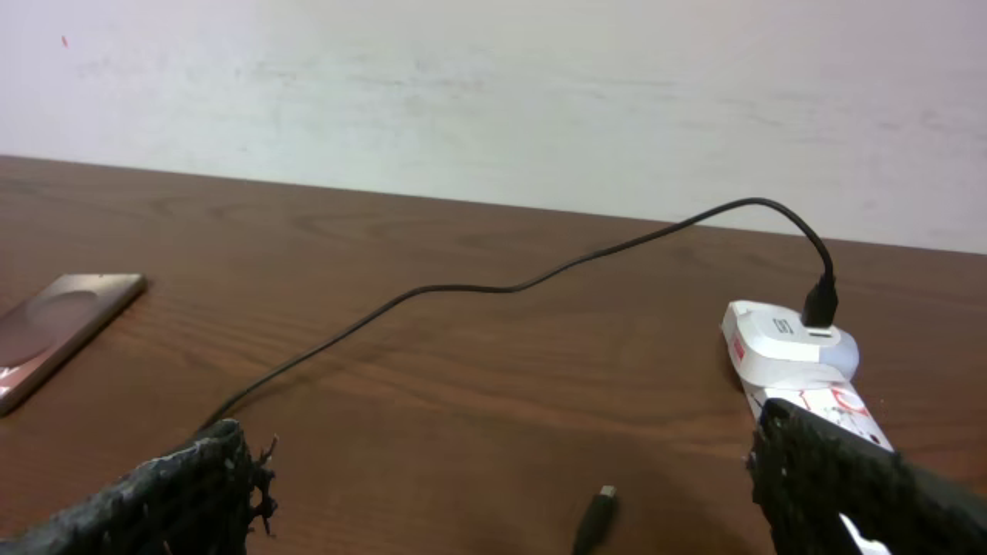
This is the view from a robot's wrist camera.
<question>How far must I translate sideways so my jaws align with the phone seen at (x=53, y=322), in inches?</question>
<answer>left: 13.3 inches</answer>
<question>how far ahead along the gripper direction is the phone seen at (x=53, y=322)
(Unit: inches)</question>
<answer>about 10.1 inches</answer>
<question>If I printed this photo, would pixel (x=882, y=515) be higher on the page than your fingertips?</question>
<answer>no</answer>
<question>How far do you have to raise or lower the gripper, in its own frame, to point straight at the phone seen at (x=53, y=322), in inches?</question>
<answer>down: 4.8 inches</answer>
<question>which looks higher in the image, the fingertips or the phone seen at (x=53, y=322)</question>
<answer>the phone seen at (x=53, y=322)</answer>
